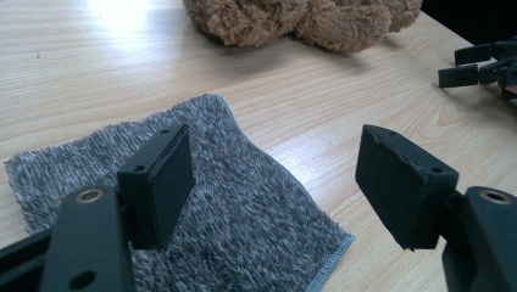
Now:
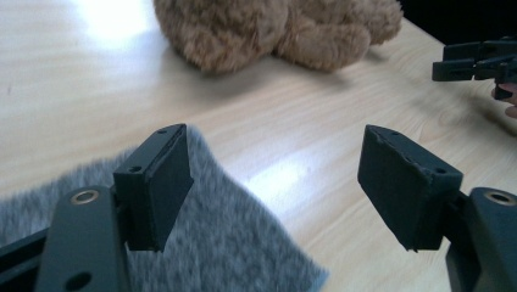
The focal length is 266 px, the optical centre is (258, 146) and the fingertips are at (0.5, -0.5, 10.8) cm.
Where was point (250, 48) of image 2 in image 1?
[273, 23]
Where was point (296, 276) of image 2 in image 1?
[324, 236]
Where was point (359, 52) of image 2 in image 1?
[379, 34]
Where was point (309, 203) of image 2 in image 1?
[331, 174]
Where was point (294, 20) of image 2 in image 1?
[315, 1]
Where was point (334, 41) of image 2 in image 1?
[355, 22]
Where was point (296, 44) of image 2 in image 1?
[316, 25]
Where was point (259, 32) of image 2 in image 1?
[282, 7]
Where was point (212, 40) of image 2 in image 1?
[237, 13]
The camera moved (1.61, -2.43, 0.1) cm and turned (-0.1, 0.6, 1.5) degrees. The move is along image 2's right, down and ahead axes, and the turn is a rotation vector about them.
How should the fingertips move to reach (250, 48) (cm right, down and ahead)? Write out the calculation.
Match in image 1: (273, 23)
Lens distortion: small
Without the rotation = (273, 23) rotated by (0.1, -0.6, -1.5) degrees = (267, 22)
Shift in y = 22 - 48 = -26 px
Pixels from centre = 22 - 146 = -124 px
Depth = (focal length · move down - pixels from centre · move ahead) / shift = (266 · (-2.43) - (-124) · 0.1) / (-26) = (-646.38 - (-12.4)) / (-26) = -633.98 / (-26) = 24.4 cm
Right of the camera = (x - centre x) · depth / focal length = (250 - 258) · 24.4 / 266 = -0.7 cm
Down from the camera = (y - centre y) · depth / focal length = (48 - 146) · 24.4 / 266 = -9.0 cm
Offset = (right, down, depth) - fingertips = (-0.7, -9.0, 24.4) - (0.5, -0.5, 10.8) = (-1.2, -8.5, 13.6) cm
Between the fingers? no
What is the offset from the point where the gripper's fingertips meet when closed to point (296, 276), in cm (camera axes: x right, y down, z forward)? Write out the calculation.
Match in image 1: (324, 236)
Lens distortion: small
Without the rotation = (324, 236) rotated by (0.1, -0.6, -1.5) degrees = (323, 234)
Shift in y = 234 - 276 = -42 px
Pixels from centre = 234 - 146 = 88 px
Depth = (focal length · move down - pixels from centre · move ahead) / shift = (266 · (-2.43) - 88 · 0.1) / (-42) = (-646.38 - 8.8) / (-42) = -655.18 / (-42) = 15.6 cm
Right of the camera = (x - centre x) · depth / focal length = (296 - 258) · 15.6 / 266 = 2.2 cm
Down from the camera = (y - centre y) · depth / focal length = (276 - 146) · 15.6 / 266 = 7.6 cm
Offset = (right, down, depth) - fingertips = (2.2, 7.6, 15.6) - (0.5, -0.5, 10.8) = (1.7, 8.1, 4.8) cm
Between the fingers? no
